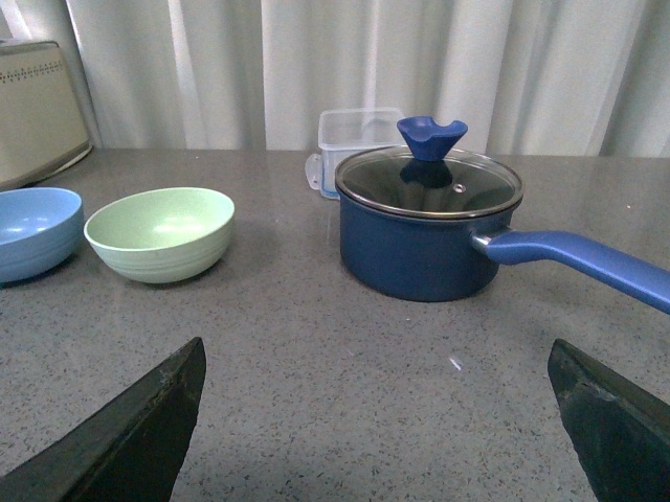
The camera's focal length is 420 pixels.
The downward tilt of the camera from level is 30°.
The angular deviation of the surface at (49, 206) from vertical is 25°.
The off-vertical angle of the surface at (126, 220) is 31°.
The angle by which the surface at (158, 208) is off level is 66°.
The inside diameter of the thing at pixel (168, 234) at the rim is 12 centimeters.
